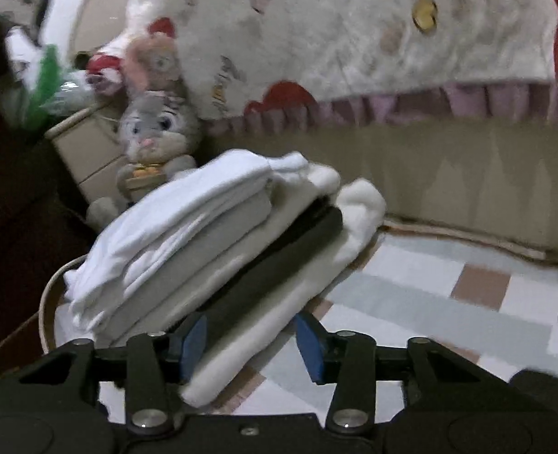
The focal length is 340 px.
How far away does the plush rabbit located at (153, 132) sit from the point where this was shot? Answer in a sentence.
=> Judging by eye, the plush rabbit located at (153, 132) is 71.7 cm from the camera.
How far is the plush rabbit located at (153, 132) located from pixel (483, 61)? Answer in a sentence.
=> In the real scene, the plush rabbit located at (153, 132) and pixel (483, 61) are separated by 66.4 cm, point to point.
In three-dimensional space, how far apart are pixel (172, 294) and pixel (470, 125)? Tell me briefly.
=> From pixel (172, 294) to pixel (470, 125) it is 40.8 cm.
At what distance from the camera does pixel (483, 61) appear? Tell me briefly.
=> The camera is separated from pixel (483, 61) by 30.0 cm.
